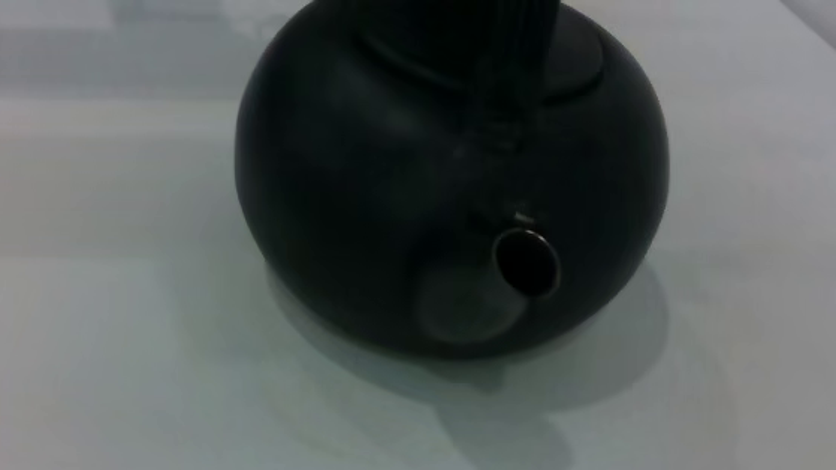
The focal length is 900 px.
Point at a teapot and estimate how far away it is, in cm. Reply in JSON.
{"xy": [456, 163], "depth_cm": 22.9}
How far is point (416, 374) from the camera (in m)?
0.286
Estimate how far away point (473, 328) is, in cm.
22.9
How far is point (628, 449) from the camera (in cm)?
27.5
